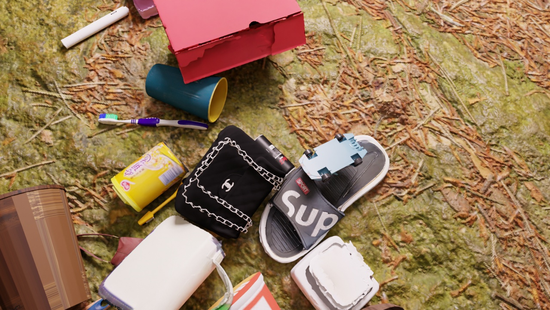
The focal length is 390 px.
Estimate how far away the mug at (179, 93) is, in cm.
66.8
